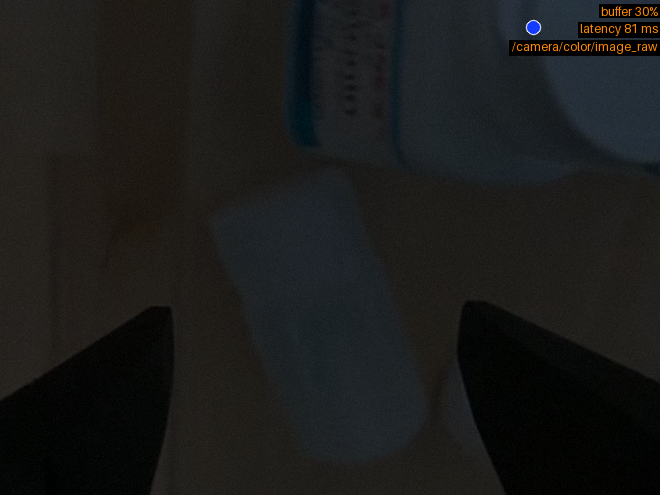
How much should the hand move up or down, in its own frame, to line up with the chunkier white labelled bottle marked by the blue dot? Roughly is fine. Up 5 cm.
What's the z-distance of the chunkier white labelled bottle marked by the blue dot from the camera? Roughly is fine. 8 cm.
